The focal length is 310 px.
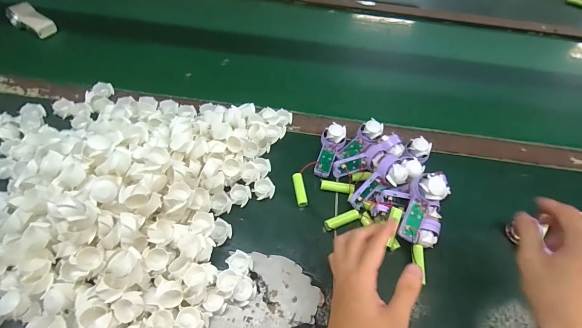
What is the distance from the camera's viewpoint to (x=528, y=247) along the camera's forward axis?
32.0 centimetres

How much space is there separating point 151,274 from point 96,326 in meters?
0.07

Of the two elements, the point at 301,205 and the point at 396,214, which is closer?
the point at 396,214

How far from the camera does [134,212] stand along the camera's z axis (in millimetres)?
352

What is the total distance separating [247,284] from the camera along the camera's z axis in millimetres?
366

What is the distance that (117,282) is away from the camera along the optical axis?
1.045ft

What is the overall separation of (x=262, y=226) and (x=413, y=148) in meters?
0.26

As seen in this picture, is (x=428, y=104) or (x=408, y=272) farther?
(x=428, y=104)

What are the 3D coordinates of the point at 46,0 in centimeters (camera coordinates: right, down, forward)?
(-64.5, -43.1, 81.9)

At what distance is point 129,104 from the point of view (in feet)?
1.59

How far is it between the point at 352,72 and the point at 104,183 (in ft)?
2.02

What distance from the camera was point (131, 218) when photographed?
0.33 m

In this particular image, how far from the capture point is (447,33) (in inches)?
29.10

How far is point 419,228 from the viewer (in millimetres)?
402

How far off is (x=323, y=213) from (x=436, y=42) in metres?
0.55

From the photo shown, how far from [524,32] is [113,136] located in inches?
37.18

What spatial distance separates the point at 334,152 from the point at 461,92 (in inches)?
17.58

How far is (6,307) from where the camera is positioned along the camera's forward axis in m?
0.32

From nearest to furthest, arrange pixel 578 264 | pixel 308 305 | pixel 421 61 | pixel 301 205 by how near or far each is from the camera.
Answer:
1. pixel 578 264
2. pixel 308 305
3. pixel 301 205
4. pixel 421 61

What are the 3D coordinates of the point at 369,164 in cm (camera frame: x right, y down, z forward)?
(11.6, 0.0, 46.0)

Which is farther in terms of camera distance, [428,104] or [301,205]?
[428,104]

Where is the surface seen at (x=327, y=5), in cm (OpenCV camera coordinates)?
(9.4, -40.5, 79.3)

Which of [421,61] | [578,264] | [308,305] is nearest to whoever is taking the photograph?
[578,264]
